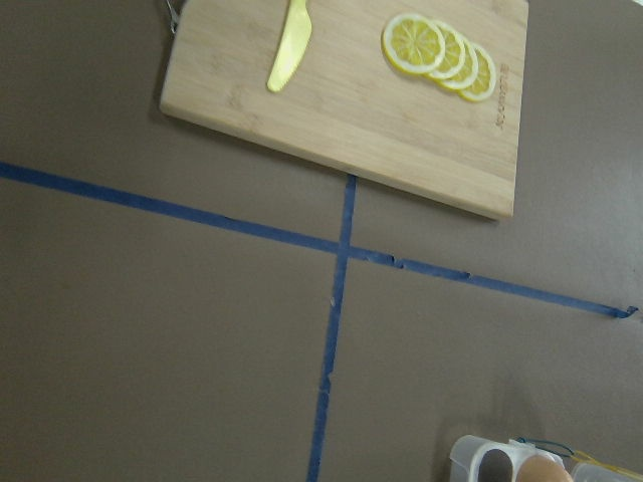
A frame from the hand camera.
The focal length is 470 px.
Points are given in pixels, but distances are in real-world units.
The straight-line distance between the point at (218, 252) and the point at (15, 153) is fifteen centimetres.
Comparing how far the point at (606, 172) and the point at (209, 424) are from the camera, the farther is the point at (606, 172).
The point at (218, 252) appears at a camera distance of thirty-six centimetres.
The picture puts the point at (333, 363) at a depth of thirty-eight centimetres.
